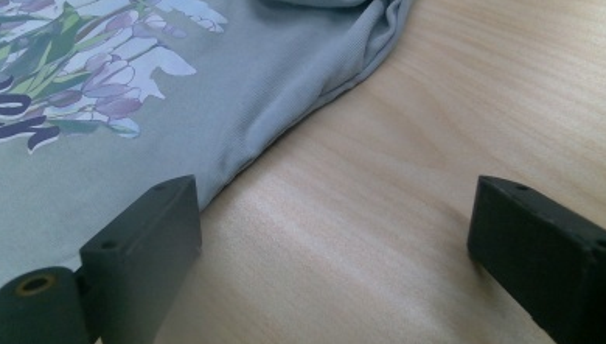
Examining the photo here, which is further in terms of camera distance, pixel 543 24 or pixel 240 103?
pixel 543 24

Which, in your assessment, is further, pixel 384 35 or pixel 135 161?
pixel 384 35

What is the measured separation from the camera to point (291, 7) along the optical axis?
0.474 feet

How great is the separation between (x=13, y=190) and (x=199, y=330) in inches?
3.08

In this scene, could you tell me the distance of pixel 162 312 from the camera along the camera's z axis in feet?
0.233

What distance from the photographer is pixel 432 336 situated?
0.089m

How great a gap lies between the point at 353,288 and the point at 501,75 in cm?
10.4

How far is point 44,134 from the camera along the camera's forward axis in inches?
4.71

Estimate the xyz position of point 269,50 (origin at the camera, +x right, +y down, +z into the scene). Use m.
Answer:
(-0.013, -0.048, 0.134)

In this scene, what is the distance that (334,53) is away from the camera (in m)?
0.124

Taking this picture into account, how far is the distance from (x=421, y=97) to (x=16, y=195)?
0.144 meters

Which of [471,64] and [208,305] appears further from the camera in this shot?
[471,64]

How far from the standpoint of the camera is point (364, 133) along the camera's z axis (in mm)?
121

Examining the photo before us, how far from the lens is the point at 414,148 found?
117 mm

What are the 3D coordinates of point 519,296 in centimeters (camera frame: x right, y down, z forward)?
(4.6, 2.6, 7.1)

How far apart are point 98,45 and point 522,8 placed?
0.188m

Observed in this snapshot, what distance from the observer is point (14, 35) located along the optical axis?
5.73 inches
